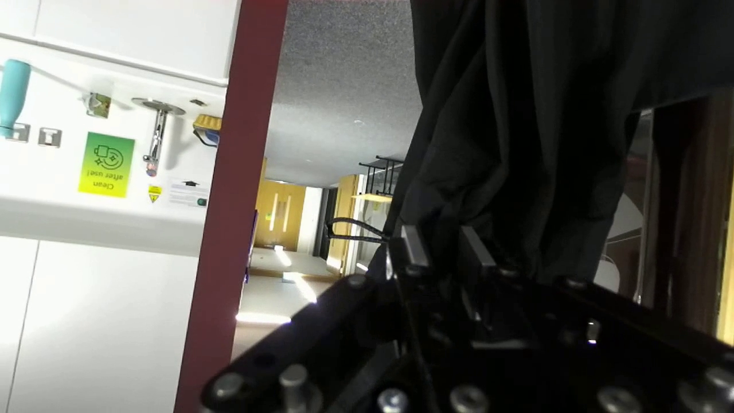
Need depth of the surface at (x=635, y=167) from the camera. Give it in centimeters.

308.6 cm, roughly.

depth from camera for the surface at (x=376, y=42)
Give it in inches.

Around 107.6 in.

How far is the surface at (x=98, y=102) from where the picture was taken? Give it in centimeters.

It's about 171.2 cm away.

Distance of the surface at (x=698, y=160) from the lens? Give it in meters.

Its depth is about 0.234 m.

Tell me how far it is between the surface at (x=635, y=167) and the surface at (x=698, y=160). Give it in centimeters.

Somewhere around 347.0 cm.

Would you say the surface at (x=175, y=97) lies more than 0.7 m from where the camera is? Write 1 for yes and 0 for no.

1

